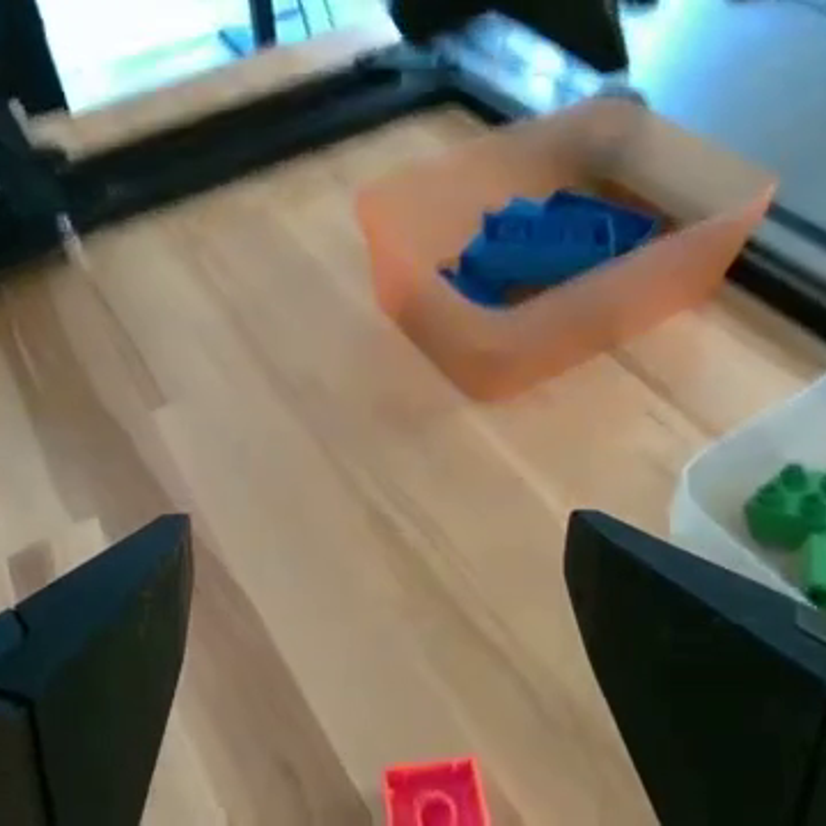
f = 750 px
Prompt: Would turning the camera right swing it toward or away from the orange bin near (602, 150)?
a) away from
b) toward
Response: b

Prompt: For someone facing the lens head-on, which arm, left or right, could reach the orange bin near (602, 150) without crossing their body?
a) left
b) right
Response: a

